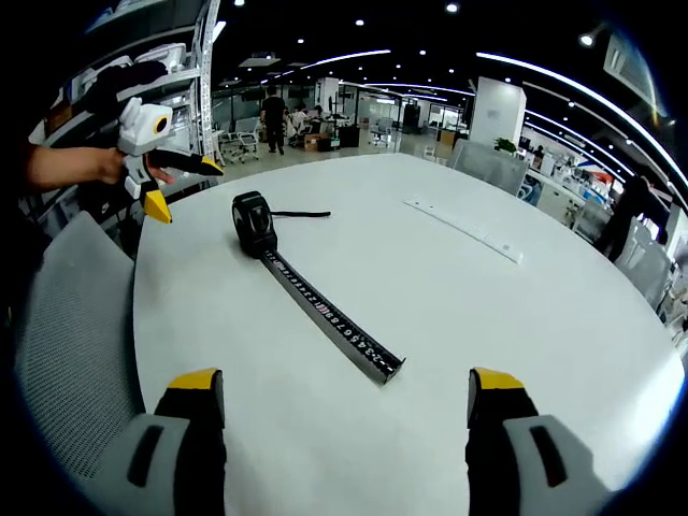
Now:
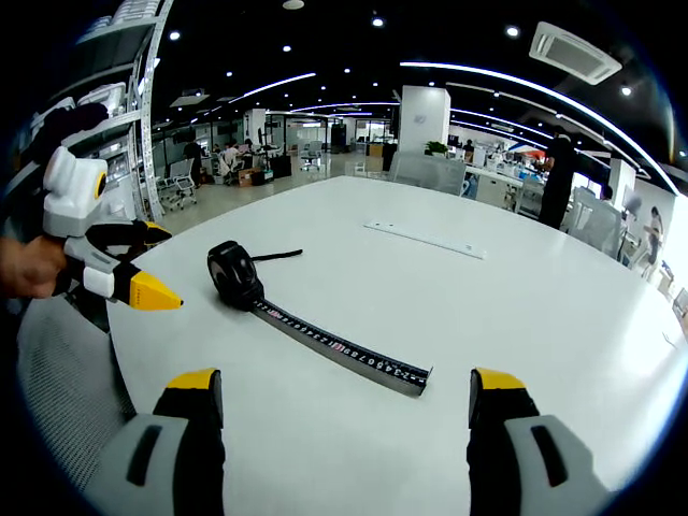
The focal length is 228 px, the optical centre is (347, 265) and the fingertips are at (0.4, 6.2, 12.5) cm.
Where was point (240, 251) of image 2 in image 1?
[260, 201]
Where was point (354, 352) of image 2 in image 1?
[335, 318]
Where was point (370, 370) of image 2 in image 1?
[343, 341]
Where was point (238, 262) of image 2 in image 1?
[254, 211]
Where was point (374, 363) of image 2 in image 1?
[350, 335]
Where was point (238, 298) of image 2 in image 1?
[250, 245]
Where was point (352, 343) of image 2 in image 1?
[337, 309]
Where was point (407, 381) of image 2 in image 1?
[375, 364]
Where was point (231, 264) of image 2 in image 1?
[248, 212]
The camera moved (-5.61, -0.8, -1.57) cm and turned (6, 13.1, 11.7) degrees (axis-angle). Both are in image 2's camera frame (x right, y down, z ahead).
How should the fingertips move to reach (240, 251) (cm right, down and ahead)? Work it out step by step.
In image 1: (260, 201)
Lens distortion: small
Corrected for the turn = (260, 201) rotated by (-6, -13.1, -11.7) degrees = (186, 246)
Shift in x = 186 − 240 = -54 px
Pixels from centre = 186 − 347 = -161 px
Depth = (focal length × move right − pixels from centre × move ahead) ÷ shift = (228 × (-5.61) − (-161) × (-1.57)) ÷ (-54) = (-1279.08 − 252.77) ÷ (-54) = -1531.85 ÷ (-54) = 28.4 cm
Right of the camera ≈ -14.5 cm
Down from the camera ≈ -2.0 cm
Offset = (right, down, depth) − fingertips = (-14.5, -2.0, 28.4) − (0.4, 6.2, 12.5) = (-14.9, -8.2, 15.9) cm
Between the fingers? no
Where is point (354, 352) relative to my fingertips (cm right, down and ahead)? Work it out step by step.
In image 1: (335, 318)
Lens distortion: small
Corrected for the turn = (335, 318) rotated by (-6, -13.1, -11.7) degrees = (295, 353)
Shift in x = 295 − 354 = -59 px
Pixels from centre = 295 − 347 = -52 px
Depth = (focal length × move right − pixels from centre × move ahead) ÷ shift = (228 × (-5.61) − (-52) × (-1.57)) ÷ (-59) = (-1279.08 − 81.64) ÷ (-59) = -1360.72 ÷ (-59) = 23.1 cm
Right of the camera ≈ 0.7 cm
Down from the camera ≈ 9.2 cm
Offset = (right, down, depth) − fingertips = (0.7, 9.2, 23.1) − (0.4, 6.2, 12.5) = (0.3, 3.0, 10.6) cm
Between the fingers? no
